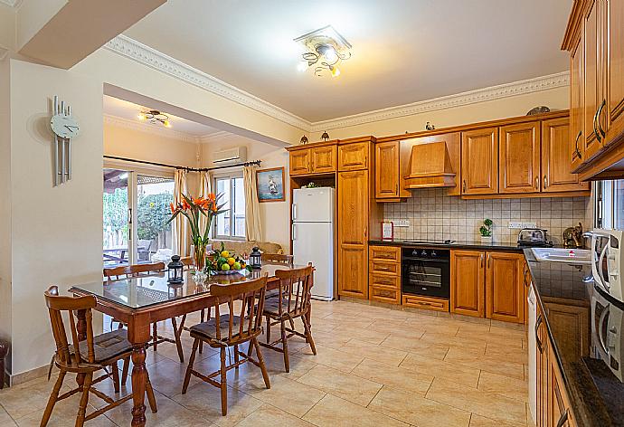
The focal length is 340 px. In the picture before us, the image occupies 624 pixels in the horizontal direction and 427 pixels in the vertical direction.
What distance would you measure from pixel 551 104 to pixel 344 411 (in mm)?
4169

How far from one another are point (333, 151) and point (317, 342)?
2854 mm

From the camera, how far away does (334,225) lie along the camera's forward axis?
17.0 ft

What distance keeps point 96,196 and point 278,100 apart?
2.71 meters

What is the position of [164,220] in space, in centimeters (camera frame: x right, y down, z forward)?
(-287, 13, 655)

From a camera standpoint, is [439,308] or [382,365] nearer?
[382,365]

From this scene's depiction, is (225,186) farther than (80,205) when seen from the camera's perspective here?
Yes

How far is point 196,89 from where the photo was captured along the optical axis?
387cm

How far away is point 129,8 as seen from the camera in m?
1.98

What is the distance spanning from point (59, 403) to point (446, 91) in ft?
16.6

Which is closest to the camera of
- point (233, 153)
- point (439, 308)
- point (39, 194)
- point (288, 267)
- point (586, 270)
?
point (586, 270)

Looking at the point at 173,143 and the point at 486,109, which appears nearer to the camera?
the point at 486,109

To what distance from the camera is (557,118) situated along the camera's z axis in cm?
376

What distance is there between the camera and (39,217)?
2.66m

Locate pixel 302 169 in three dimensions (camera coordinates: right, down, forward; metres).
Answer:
(-0.15, -0.71, 5.48)

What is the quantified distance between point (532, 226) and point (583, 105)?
9.56 ft

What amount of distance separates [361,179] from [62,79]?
3.57 m

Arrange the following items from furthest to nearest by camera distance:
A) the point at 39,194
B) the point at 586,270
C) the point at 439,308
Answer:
the point at 439,308 > the point at 39,194 > the point at 586,270

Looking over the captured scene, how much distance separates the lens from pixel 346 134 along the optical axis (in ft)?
18.6

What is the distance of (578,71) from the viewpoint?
6.20 ft

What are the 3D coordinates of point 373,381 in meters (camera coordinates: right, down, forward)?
(0.47, 1.30, 2.62)

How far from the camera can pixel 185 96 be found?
3.74 metres

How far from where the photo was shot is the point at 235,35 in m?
3.06
